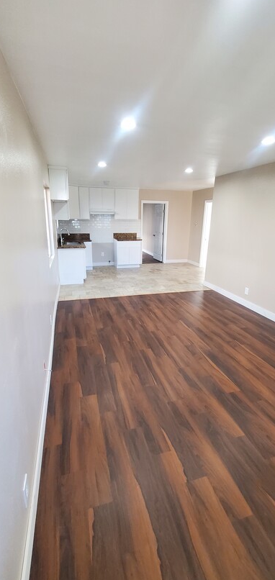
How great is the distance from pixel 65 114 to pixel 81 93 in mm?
411

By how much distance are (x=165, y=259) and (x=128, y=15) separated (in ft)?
23.7

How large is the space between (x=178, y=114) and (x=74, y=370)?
252cm

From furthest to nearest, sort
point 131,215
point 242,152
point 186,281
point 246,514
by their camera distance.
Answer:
point 131,215 > point 186,281 > point 242,152 > point 246,514

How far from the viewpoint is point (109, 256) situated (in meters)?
7.71

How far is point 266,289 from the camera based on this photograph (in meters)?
3.96

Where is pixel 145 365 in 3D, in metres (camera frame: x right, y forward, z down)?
(0.09, 2.62, 0.81)

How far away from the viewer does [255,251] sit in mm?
4095

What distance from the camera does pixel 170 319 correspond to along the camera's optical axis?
12.5 feet

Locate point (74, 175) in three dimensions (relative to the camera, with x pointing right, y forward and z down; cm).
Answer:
(-131, 502, -239)

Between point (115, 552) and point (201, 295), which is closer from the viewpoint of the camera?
point (115, 552)

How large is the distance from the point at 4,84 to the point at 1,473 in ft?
5.61

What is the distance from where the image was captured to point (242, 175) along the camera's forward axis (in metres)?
4.23

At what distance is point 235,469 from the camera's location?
156 centimetres

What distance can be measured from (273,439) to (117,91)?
266 cm

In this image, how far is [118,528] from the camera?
1.24 metres

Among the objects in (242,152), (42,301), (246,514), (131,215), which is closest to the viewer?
(246,514)

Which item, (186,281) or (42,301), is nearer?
(42,301)

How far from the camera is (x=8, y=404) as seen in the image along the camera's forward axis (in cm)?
96

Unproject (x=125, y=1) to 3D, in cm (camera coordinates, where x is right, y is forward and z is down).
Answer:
(-5, 93, -112)

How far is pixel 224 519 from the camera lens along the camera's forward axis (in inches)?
51.1

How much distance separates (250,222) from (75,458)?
13.6 ft
